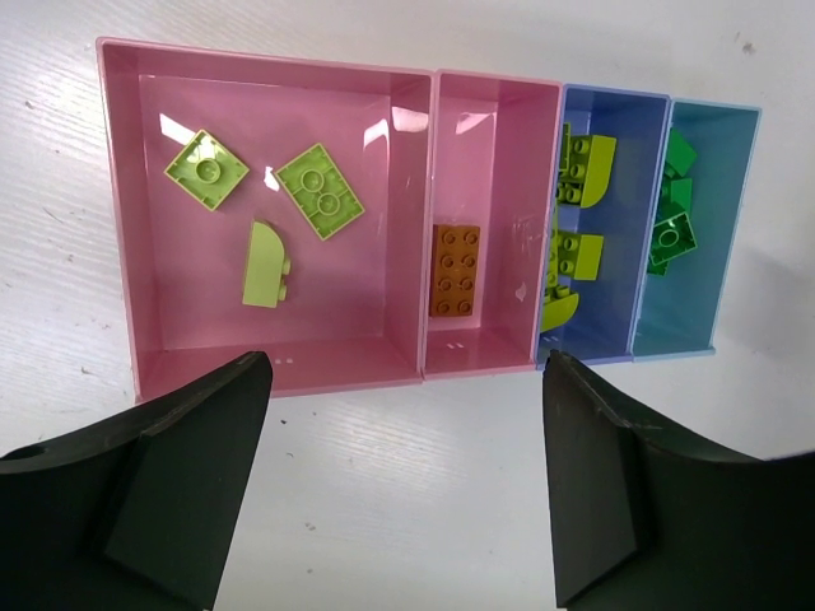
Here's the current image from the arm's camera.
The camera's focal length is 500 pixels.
<question>To keep a napkin apart from the yellow-green lego at column 268, row 261, which side of the photo, left or right, should it be placed on?
(A) right
(B) left</question>
<answer>A</answer>
<question>Would a gripper entering from the right border of the photo reach the yellow-green lego at column 268, row 261 sooner than one entering from the left border?
(A) yes
(B) no</question>
<answer>B</answer>
<question>Which side of centre, left or right, is the only one the light blue bin at column 680, row 299 is present in?
(A) right
(B) left</question>
<answer>A</answer>
